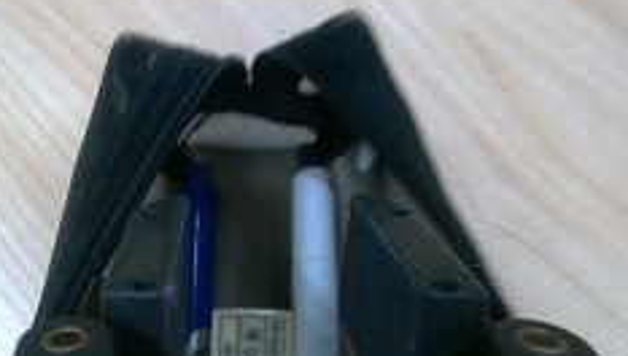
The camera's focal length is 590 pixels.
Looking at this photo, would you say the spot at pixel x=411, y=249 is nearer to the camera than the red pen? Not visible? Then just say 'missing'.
missing
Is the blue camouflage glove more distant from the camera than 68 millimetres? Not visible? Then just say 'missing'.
missing
What is the depth value of the spot at pixel x=529, y=141 (millimetres)? Tell me briefly.
Depth: 206 millimetres.
